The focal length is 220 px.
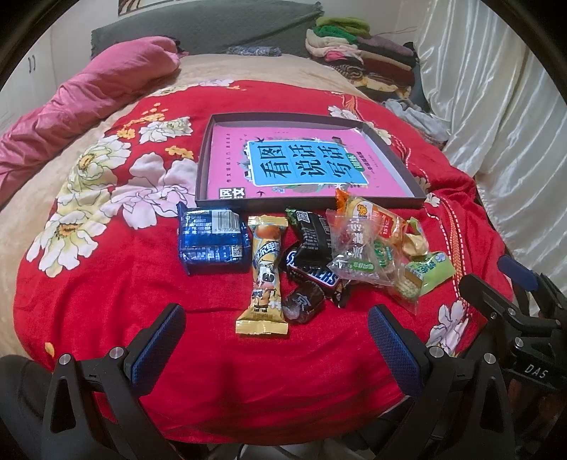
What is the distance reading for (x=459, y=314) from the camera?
20.0 centimetres

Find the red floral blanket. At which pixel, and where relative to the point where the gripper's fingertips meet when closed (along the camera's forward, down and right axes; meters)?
(117, 283), offset (0.045, 0.007, -0.164)

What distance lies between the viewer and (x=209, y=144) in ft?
0.99

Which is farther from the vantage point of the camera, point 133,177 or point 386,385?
point 133,177

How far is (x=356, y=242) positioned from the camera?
16.9cm

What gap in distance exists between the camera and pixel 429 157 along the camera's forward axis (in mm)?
374

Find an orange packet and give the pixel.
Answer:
[375, 219]

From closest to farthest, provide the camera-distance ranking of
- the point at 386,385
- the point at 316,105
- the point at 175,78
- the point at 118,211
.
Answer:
the point at 386,385 < the point at 118,211 < the point at 316,105 < the point at 175,78

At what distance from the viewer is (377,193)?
0.29 m

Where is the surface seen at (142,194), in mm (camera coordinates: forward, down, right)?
(247, -64, -183)

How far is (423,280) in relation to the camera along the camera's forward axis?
211 millimetres

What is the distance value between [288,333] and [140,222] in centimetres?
18.2

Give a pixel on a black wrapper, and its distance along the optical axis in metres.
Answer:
(314,235), 0.192 metres

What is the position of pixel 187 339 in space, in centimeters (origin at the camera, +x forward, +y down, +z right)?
(15.7, 8.0, -7.5)

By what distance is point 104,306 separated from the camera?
0.521ft

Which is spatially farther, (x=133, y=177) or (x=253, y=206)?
(x=133, y=177)

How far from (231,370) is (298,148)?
319 millimetres

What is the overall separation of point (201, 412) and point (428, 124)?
5.616ft

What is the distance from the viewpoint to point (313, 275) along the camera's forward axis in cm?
19.8

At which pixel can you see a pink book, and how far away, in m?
[304,166], 0.302 m

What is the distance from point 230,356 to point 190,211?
0.432 ft
